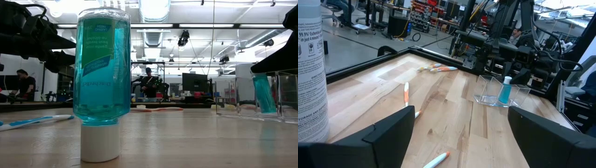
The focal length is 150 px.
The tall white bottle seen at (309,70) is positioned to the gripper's left.
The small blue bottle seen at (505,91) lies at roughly 0.454 m from the camera.
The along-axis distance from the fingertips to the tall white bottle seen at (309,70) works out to 0.067 m.
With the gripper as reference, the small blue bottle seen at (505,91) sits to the right.
